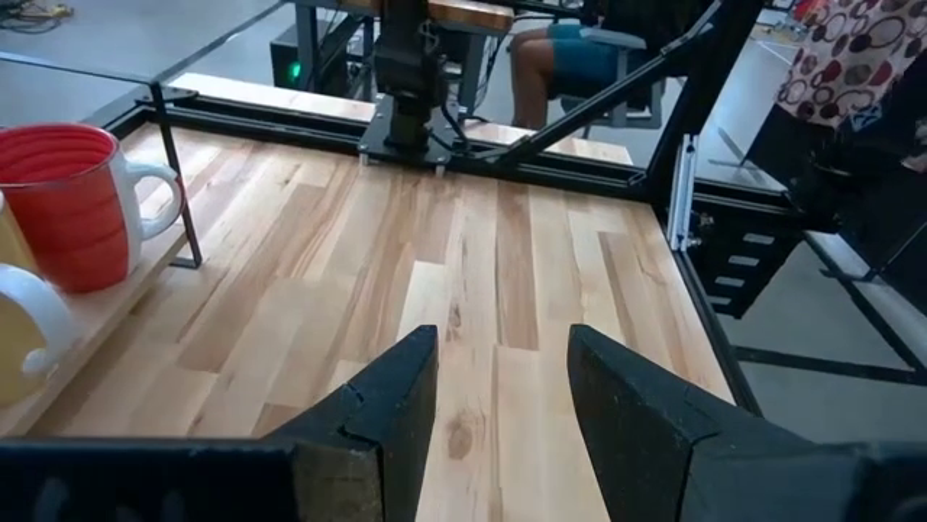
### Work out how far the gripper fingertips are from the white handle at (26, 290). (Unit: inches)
10.2 inches

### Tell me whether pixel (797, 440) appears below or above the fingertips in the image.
Below

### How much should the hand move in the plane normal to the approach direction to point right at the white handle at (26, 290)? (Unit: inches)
Left 9.0 inches / down 1.4 inches

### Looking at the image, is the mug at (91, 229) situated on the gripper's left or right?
Left

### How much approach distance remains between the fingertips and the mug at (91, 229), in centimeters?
21.1 centimeters

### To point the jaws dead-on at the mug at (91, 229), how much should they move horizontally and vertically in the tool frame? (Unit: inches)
Left 10.6 inches / down 1.2 inches

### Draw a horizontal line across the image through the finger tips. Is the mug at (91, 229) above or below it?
Above

